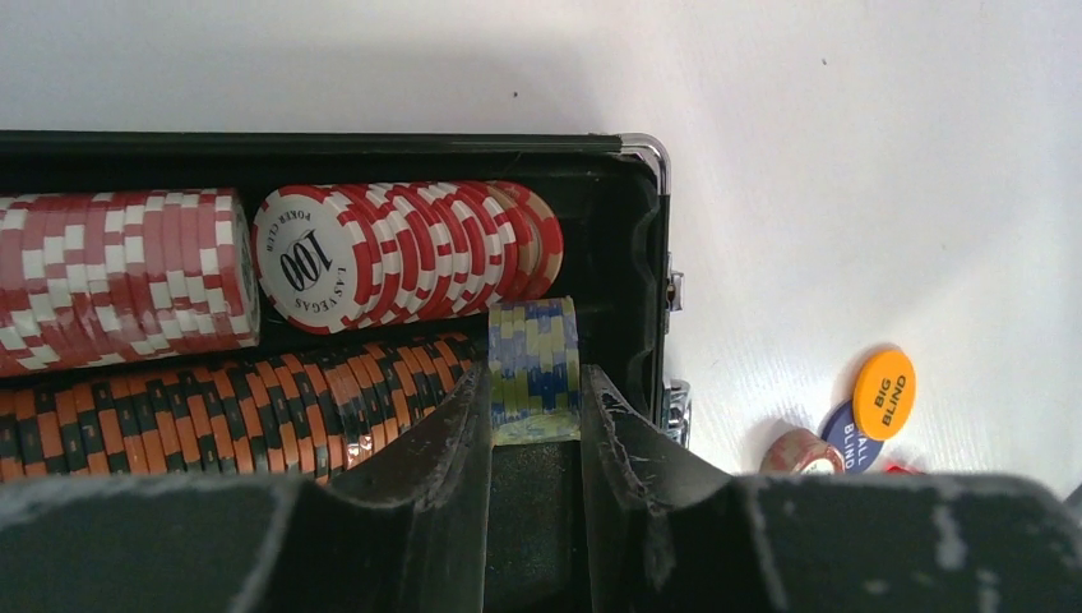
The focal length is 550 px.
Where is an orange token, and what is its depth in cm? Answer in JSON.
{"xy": [884, 392], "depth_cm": 28.7}
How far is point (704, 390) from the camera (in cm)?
24.6
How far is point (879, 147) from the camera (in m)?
0.251
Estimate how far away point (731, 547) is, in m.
0.037
